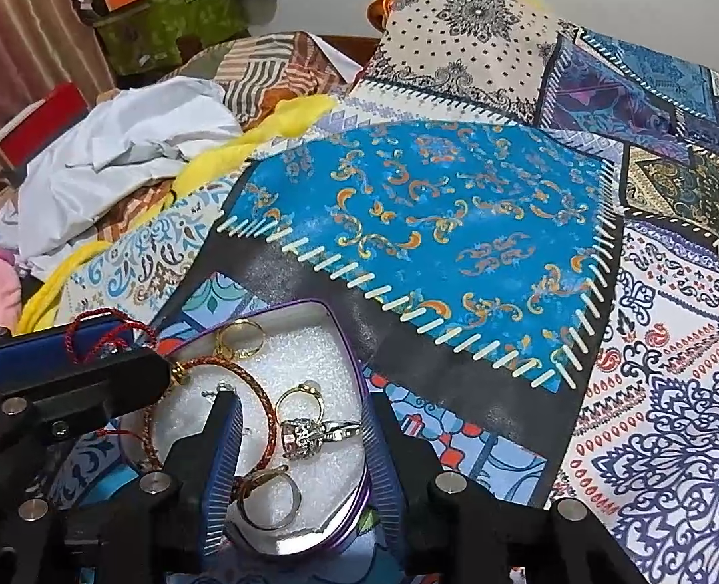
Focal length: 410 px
What distance is the surface at <441, 32> from the camera at? (in centimeters) Round it. -> around 43 cm
How far away from the viewer does the surface at <329, 154> sit? (in centimeters) Round it. -> around 24 cm
which one closer to camera, the surface at <337, 511> or the surface at <72, 283>? -> the surface at <337, 511>
Depth difference? the surface at <447, 346> vs. the surface at <589, 449>. (in centimeters) Round it. -> around 4 cm
